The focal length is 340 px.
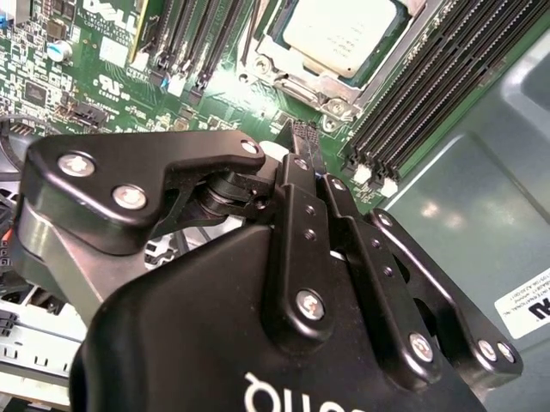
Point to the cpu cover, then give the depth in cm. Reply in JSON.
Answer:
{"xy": [296, 86], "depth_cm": 17.9}

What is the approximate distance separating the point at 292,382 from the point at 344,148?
167 mm

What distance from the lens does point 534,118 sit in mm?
154

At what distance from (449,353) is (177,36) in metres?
0.174

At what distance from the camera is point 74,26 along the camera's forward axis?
0.171 m

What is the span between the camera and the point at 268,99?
19.1cm

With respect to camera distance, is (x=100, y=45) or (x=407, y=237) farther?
(x=100, y=45)

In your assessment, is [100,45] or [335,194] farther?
[100,45]

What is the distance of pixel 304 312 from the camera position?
66mm

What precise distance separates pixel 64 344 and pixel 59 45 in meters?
0.177

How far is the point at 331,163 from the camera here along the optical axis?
0.709 feet

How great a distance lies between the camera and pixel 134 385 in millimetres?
48

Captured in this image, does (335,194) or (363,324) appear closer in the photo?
(363,324)

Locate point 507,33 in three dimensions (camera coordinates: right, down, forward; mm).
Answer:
(114, -83, 164)

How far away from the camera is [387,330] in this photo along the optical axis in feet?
0.246

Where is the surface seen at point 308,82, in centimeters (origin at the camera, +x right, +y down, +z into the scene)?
(1.8, -6.4, 17.7)

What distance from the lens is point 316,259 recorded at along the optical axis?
3.26 inches

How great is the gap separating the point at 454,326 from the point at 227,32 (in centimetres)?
15.9
